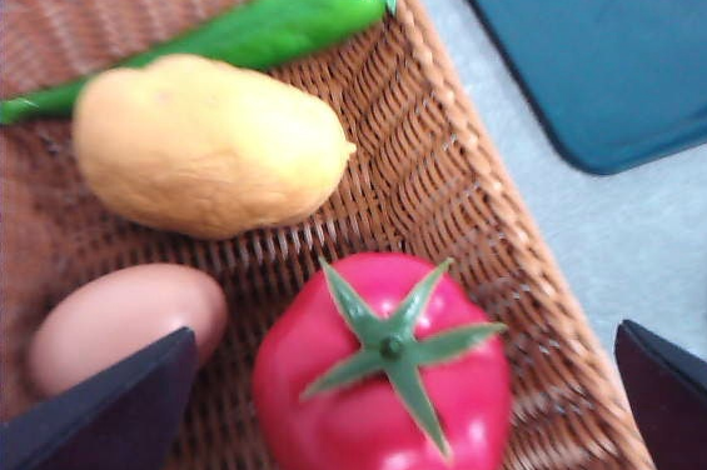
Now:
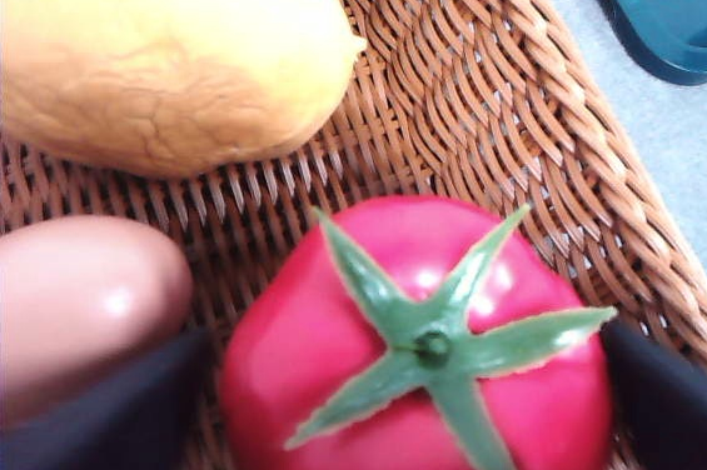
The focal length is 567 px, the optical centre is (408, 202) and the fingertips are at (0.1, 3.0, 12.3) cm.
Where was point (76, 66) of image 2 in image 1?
[168, 165]
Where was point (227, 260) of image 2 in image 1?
[249, 299]
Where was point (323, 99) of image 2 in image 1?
[324, 186]
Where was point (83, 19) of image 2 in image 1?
[174, 135]
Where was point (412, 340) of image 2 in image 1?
[377, 342]
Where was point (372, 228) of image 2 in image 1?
[355, 271]
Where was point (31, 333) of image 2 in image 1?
[121, 342]
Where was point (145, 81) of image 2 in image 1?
[210, 175]
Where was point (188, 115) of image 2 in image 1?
[235, 197]
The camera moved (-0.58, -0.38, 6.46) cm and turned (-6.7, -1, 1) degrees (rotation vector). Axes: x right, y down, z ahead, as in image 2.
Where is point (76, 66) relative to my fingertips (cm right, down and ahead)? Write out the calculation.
In image 1: (168, 165)
Lens distortion: small
Without the rotation = (168, 165) rotated by (6.7, 1, -1) degrees = (175, 102)
Disparity in x = 175 - 76 = 99 px
Pixels from centre = 175 - 408 = -233 px
Depth = (focal length * move right - pixels from centre * move ahead) / disparity = (567 * (-0.58) - (-233) * 6.46) / 99 = (-328.86 - (-1505.18)) / 99 = 1176.32 / 99 = 11.9 cm
Right of the camera = (x - centre x) * depth / focal length = (76 - 408) * 11.9 / 567 = -7.0 cm
Down from the camera = (y - centre y) * depth / focal length = (66 - 202) * 11.9 / 567 = -2.9 cm
From the fingertips = (right, down, depth) - fingertips = (-7.0, -2.9, 11.9) - (0.1, 3.0, 12.3) = (-7.1, -5.9, -0.4) cm
Between the fingers? no
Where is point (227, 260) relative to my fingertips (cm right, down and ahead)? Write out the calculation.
In image 1: (249, 299)
Lens distortion: small
Without the rotation = (249, 299) rotated by (6.7, 1, -1) degrees = (263, 234)
Disparity in x = 263 - 227 = 36 px
Pixels from centre = 263 - 408 = -145 px
Depth = (focal length * move right - pixels from centre * move ahead) / disparity = (567 * (-0.58) - (-145) * 6.46) / 36 = (-328.86 - (-936.7)) / 36 = 607.84 / 36 = 16.9 cm
Right of the camera = (x - centre x) * depth / focal length = (227 - 408) * 16.9 / 567 = -5.4 cm
Down from the camera = (y - centre y) * depth / focal length = (260 - 202) * 16.9 / 567 = 1.7 cm
From the fingertips = (right, down, depth) - fingertips = (-5.4, 1.7, 16.9) - (0.1, 3.0, 12.3) = (-5.5, -1.3, 4.6) cm
Between the fingers? no
